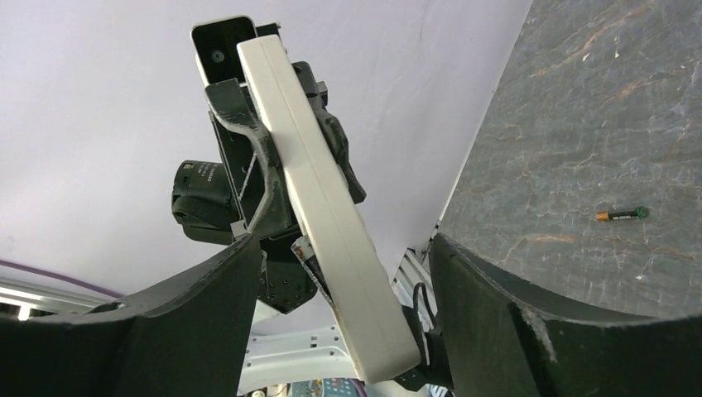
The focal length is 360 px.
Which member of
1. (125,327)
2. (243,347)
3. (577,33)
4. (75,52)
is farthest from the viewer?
(75,52)

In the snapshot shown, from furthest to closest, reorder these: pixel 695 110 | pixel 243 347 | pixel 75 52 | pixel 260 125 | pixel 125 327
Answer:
pixel 75 52 > pixel 695 110 > pixel 260 125 > pixel 243 347 > pixel 125 327

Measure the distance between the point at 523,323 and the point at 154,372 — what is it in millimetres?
72

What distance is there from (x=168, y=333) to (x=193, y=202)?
223mm

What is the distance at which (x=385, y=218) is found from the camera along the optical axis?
0.746 meters

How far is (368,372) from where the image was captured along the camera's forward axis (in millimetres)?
107

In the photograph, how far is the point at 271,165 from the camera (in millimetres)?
129

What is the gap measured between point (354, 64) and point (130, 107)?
40.1 cm

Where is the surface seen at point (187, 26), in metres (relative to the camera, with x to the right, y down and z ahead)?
(-0.271, -0.290, 0.595)

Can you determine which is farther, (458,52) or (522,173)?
(458,52)

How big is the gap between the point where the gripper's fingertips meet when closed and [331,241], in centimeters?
2.8

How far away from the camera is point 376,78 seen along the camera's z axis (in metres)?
0.670

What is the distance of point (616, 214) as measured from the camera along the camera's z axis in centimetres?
34.0

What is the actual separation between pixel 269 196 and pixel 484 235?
450 mm

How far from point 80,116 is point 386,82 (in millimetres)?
539

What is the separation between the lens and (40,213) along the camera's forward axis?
63.7 cm

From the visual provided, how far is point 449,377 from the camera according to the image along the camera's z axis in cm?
44.0

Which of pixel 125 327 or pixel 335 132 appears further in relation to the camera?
pixel 335 132

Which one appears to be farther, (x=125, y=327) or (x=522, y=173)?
(x=522, y=173)

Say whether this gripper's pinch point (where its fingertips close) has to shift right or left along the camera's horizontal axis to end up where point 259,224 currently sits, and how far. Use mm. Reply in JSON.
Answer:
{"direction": "left", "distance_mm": 43}

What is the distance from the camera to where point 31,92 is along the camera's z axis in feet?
1.919

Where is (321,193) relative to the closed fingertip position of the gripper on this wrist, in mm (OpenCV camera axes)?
(-8, -19, -21)

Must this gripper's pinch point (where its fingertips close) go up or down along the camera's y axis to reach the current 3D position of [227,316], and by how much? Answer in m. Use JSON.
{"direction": "down", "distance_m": 0.018}

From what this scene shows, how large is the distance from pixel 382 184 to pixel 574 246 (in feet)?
1.299

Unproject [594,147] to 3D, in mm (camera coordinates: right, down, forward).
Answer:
(272, -58, 393)

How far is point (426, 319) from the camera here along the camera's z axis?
597 mm

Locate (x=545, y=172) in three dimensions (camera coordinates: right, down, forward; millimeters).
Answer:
(250, -35, 454)
